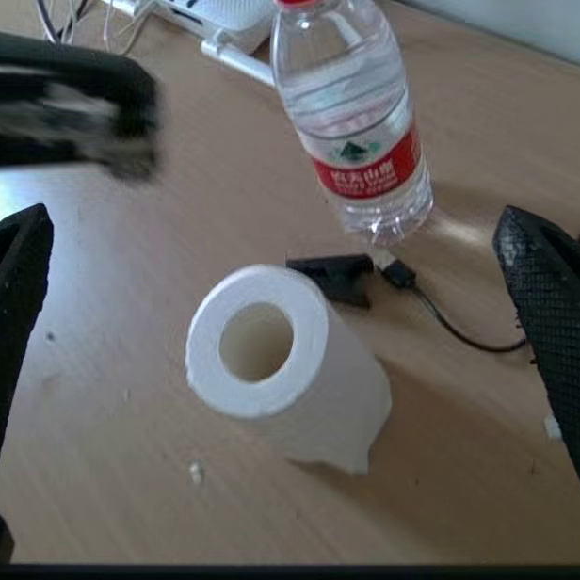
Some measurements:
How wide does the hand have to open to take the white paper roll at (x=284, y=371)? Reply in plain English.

Looks like 2.7 inches.

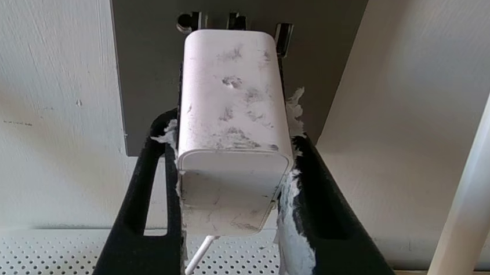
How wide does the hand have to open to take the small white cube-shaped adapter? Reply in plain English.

Looks like 1.1 inches.

